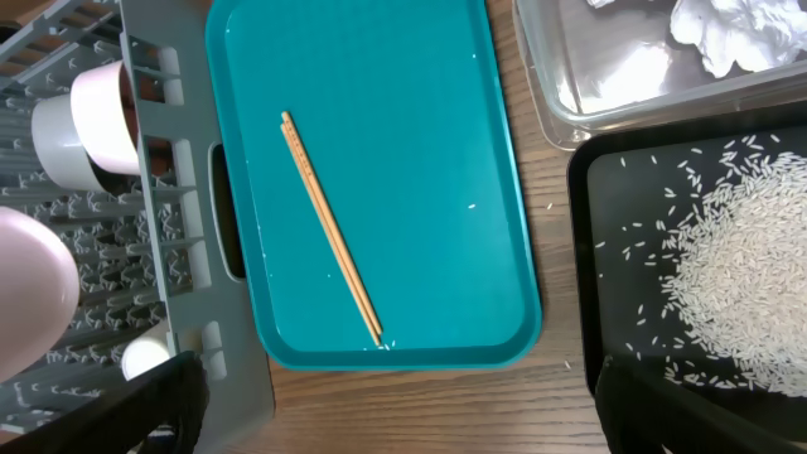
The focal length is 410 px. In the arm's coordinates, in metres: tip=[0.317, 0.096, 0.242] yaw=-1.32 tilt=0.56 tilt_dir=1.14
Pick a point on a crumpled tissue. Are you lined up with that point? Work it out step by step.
Crumpled tissue: at (731, 32)
Spot straight below the gripper: (541, 246)
Offset right in the image ≈ 0.107 m
Offset up in the image ≈ 0.138 m
Image right, in the arm's axes = (cos(yaw), sin(yaw)) = (cos(-1.32), sin(-1.32)) = (0.248, -0.969)
Image up, in the arm's axes = (-sin(yaw), cos(yaw)) = (0.969, 0.248)
Move = offset right * image right + offset up * image up = 0.107 * (0.248, -0.969) + 0.138 * (0.969, 0.248) = (0.160, -0.069) m
New position = tip + move = (0.317, 0.096) + (0.160, -0.069) = (0.477, 0.027) m
Length of the move = sqrt(0.160^2 + (-0.069)^2) = 0.174 m
Lined up (within 0.02 m)? 0.174 >= 0.02, so no
